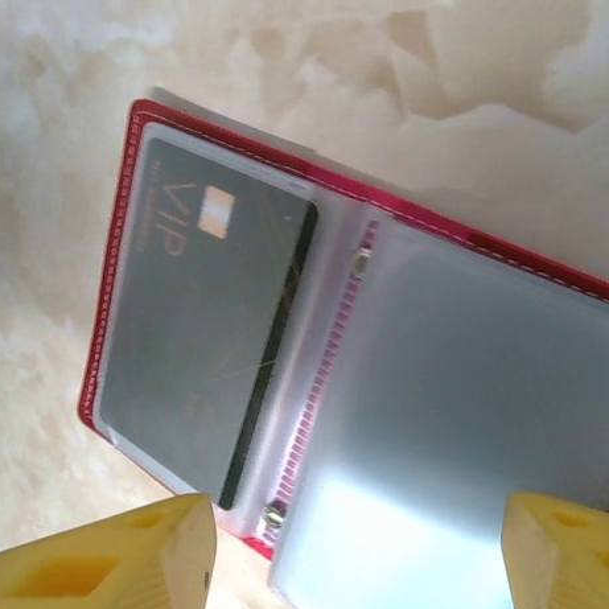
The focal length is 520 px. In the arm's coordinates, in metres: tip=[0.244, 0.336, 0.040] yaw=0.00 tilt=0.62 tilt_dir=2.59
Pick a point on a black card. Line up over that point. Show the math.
Black card: pixel (218, 238)
Spot straight below the gripper: (402, 481)
Offset right in the picture ≈ -0.050 m
Offset up in the picture ≈ 0.051 m
Picture right, in the arm's axes = (cos(yaw), sin(yaw)) = (cos(0.00), sin(0.00)) = (1.000, 0.000)
Picture up, in the arm's axes = (-sin(yaw), cos(yaw)) = (0.000, 1.000)
Move = offset right · picture right + offset up · picture up = -0.050 · (1.000, 0.000) + 0.051 · (0.000, 1.000) = (-0.050, 0.051) m
New position = tip + move = (0.244, 0.336) + (-0.050, 0.051) = (0.194, 0.387) m
Distance to move = √((-0.050)² + 0.051²) = 0.071 m
Lined up before the move (within 0.02 m)? 0.071 ≥ 0.02, so no
